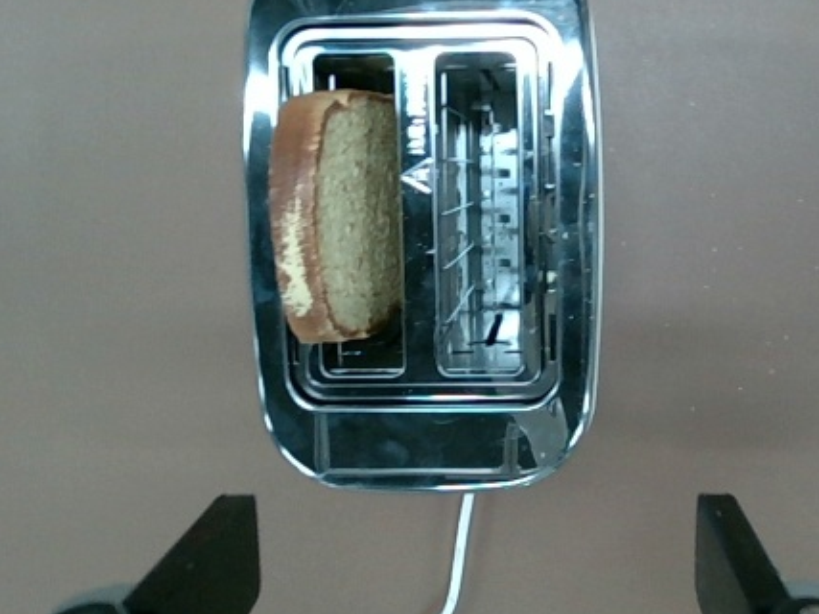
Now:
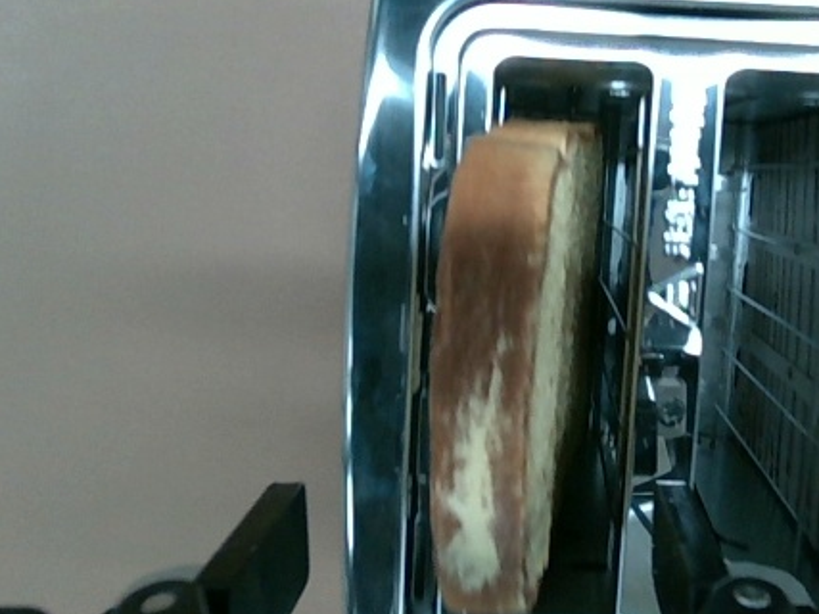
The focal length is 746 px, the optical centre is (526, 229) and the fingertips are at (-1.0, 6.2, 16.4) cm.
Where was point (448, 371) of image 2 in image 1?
[276, 203]
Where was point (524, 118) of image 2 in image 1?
[337, 89]
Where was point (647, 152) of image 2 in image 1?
[396, 101]
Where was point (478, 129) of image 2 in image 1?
[303, 94]
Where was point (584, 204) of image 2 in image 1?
[381, 137]
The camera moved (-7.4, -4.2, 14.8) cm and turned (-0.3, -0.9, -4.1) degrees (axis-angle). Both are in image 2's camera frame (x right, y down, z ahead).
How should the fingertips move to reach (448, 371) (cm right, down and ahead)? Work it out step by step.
Same point in image 1: (276, 203)
Lens distortion: small
Corrected for the turn = (276, 203) rotated by (0.3, 0.9, 4.1) degrees = (292, 182)
Disparity in y = 182 − 371 = -189 px
Pixels from centre = 182 − 229 = -47 px
Depth = (focal length × move down − pixels from centre × move ahead) ÷ disparity = (746 × (-4.2) − (-47) × 14.8) ÷ (-189) = (-3133.2 − (-695.6)) ÷ (-189) = -2437.6 ÷ (-189) = 12.9 cm
Right of the camera = (x − centre x) × depth ÷ focal length = (448 − 526) × 12.9 ÷ 746 = -1.3 cm
Down from the camera = (y − centre y) × depth ÷ focal length = (371 − 229) × 12.9 ÷ 746 = 2.5 cm
Offset = (right, down, depth) − fingertips = (-1.3, 2.5, 12.9) − (-1.0, 6.2, 16.4) = (-0.3, -3.7, -3.5) cm
Would closing now pinch that exact spot? no
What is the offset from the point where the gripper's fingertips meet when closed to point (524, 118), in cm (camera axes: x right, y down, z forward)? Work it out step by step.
Same point in image 1: (337, 89)
Lens distortion: small
Corrected for the turn = (337, 89) rotated by (0.3, 0.9, 4.1) degrees = (360, 73)
Disparity in x = 360 − 524 = -164 px
Pixels from centre = 360 − 526 = -166 px
Depth = (focal length × move right − pixels from centre × move ahead) ÷ disparity = (746 × (-7.4) − (-166) × 14.8) ÷ (-164) = (-5520.4 − (-2456.8)) ÷ (-164) = -3063.6 ÷ (-164) = 18.7 cm
Right of the camera = (x − centre x) × depth ÷ focal length = (524 − 526) × 18.7 ÷ 746 = -0.1 cm
Down from the camera = (y − centre y) × depth ÷ focal length = (118 − 229) × 18.7 ÷ 746 = -2.8 cm
Offset = (right, down, depth) − fingertips = (-0.1, -2.8, 18.7) − (-1.0, 6.2, 16.4) = (0.9, -9.0, 2.3) cm
Would closing now pinch that exact spot? no
